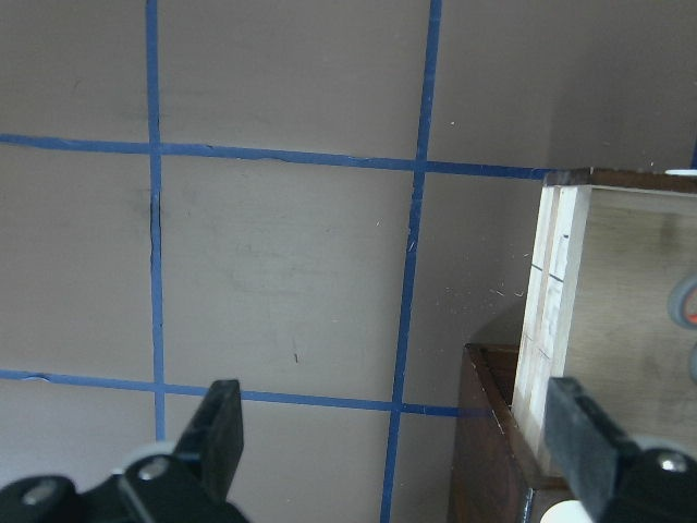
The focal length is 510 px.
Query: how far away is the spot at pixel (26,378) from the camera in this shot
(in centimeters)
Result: 51.9 cm
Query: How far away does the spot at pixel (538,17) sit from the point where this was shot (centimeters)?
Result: 42.2 cm
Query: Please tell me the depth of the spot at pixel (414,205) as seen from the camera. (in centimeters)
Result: 46.2 cm
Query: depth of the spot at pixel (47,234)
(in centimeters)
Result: 48.3 cm
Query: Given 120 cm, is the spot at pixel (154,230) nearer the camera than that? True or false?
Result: true
